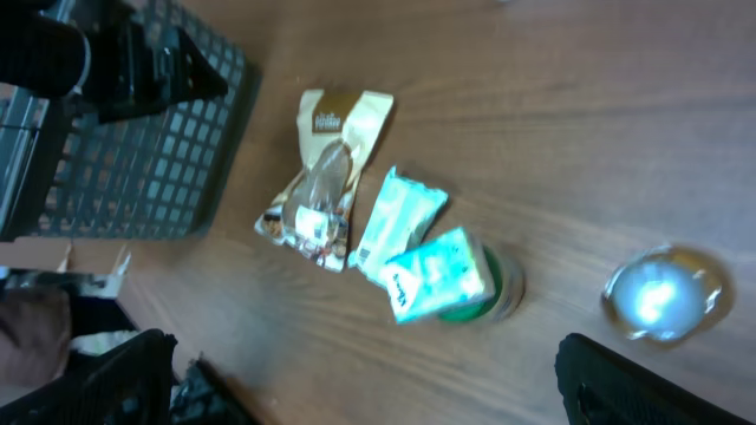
Which direction should the Pantree pouch seen at (410, 202) be pushed, toward the camera or away from the camera, so it ends up the same distance from the lens as the teal packet seen at (437, 279)? Answer: Toward the camera
First claim: the Pantree pouch seen at (410, 202) is not nearer the camera than the teal packet seen at (437, 279). Second claim: the teal packet seen at (437, 279) is not nearer the camera than the Pantree pouch seen at (410, 202). Which is mistaken, the second claim or the first claim? Answer: The second claim
